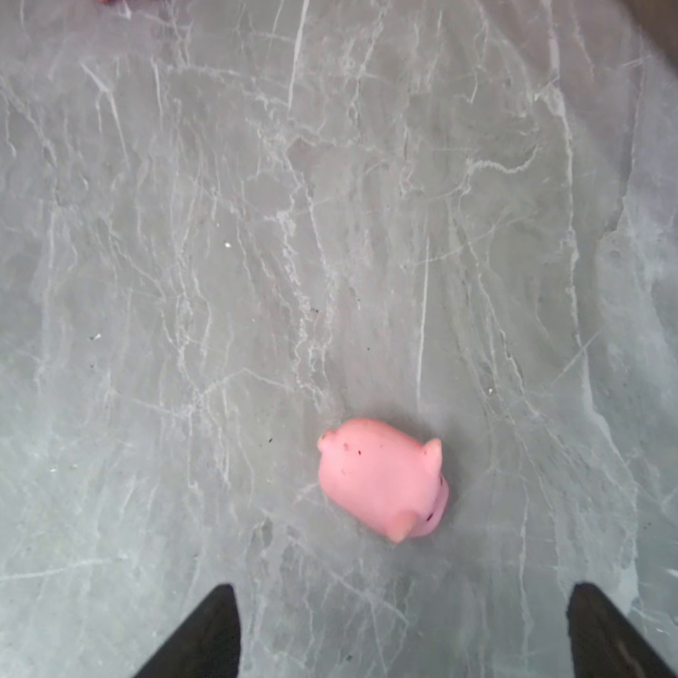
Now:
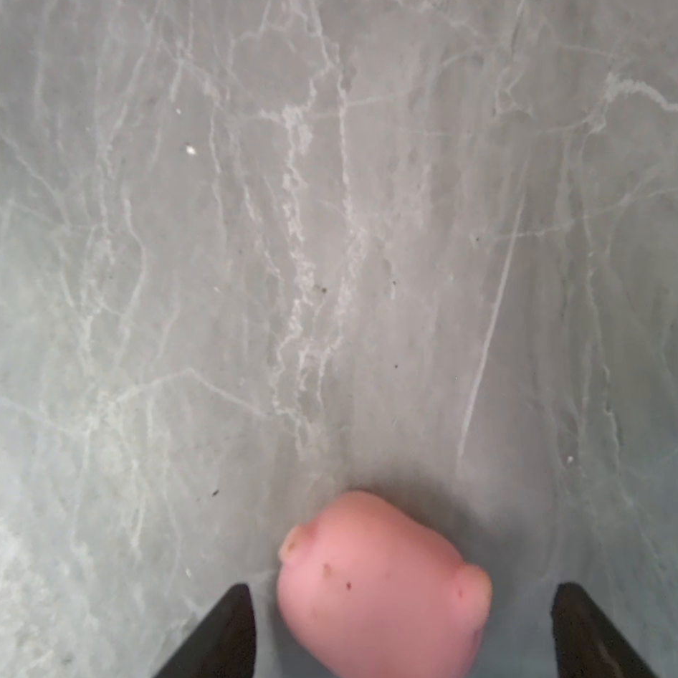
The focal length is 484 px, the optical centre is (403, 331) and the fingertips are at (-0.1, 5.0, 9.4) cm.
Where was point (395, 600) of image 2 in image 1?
[388, 460]
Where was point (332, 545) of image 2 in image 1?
[346, 434]
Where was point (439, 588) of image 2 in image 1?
[414, 453]
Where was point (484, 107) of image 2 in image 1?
[395, 192]
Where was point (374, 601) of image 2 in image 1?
[376, 461]
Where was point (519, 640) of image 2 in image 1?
[480, 512]
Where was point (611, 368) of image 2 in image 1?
[505, 330]
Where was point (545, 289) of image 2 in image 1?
[452, 289]
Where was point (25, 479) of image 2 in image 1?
[156, 447]
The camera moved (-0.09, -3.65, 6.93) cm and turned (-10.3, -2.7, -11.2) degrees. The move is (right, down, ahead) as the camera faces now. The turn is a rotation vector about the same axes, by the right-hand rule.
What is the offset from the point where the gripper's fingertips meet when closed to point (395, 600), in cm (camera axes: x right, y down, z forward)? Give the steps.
In image 1: (388, 460)
Lens distortion: small
Without the rotation = (388, 460) rotated by (10.3, 2.7, 11.2) degrees = (395, 368)
Shift in y = 368 - 600 = -232 px
Pixels from centre = 368 - 331 = 37 px
Depth = (focal length * move down - pixels from centre * move ahead) / shift = (484 * (-3.65) - 37 * 6.93) / (-232) = (-1766.6 - 256.41) / (-232) = -2023.01 / (-232) = 8.7 cm
Right of the camera ~ -0.1 cm
Down from the camera ~ 4.6 cm
From the fingertips = (right, down, depth) - fingertips = (-0.1, 4.6, 8.7) - (-0.1, 5.0, 9.4) = (0.0, -0.4, -0.7) cm
Would closing now pinch that exact spot? yes
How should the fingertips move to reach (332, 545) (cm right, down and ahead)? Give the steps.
In image 1: (346, 434)
Lens distortion: small
Without the rotation = (346, 434) rotated by (10.3, 2.7, 11.2) degrees = (360, 335)
Shift in y = 335 - 545 = -210 px
Pixels from centre = 335 - 331 = 4 px
Depth = (focal length * move down - pixels from centre * move ahead) / shift = (484 * (-3.65) - 4 * 6.93) / (-210) = (-1766.6 - 27.72) / (-210) = -1794.32 / (-210) = 8.5 cm
Right of the camera ~ -1.2 cm
Down from the camera ~ 3.6 cm
From the fingertips = (right, down, depth) - fingertips = (-1.2, 3.6, 8.5) - (-0.1, 5.0, 9.4) = (-1.1, -1.4, -0.9) cm
Would closing now pinch that exact spot? maybe
